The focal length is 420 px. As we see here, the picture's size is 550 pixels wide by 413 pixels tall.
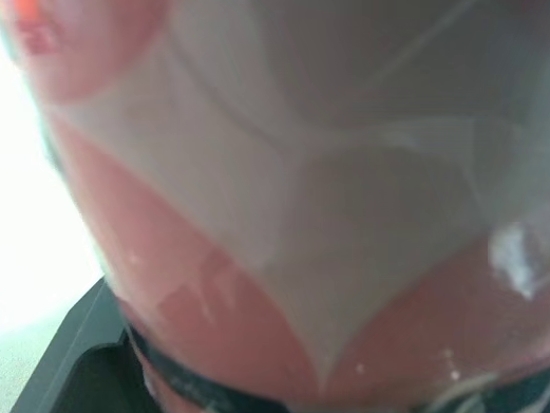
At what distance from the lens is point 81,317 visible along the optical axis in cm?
6.5

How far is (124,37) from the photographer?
6.5cm

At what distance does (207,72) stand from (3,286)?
0.099m

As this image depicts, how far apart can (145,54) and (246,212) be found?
1.19 inches

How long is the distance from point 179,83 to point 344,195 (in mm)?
28

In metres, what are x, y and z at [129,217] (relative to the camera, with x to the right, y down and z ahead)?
(-0.020, 0.001, 0.059)

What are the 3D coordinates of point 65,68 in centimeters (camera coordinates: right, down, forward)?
(-3.8, -2.5, 7.6)

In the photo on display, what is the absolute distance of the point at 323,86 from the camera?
0.053 metres

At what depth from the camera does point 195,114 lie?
57 millimetres

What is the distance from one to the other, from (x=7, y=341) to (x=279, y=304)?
8.8 centimetres

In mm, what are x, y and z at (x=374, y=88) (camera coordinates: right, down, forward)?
(13, -15, 53)

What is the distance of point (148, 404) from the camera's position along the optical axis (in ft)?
0.227

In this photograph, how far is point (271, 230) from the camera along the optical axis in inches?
2.10

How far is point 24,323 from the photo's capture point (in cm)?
10.9

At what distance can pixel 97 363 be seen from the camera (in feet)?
0.203

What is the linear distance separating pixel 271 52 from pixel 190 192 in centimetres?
2.1

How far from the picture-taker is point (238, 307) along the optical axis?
5.4cm
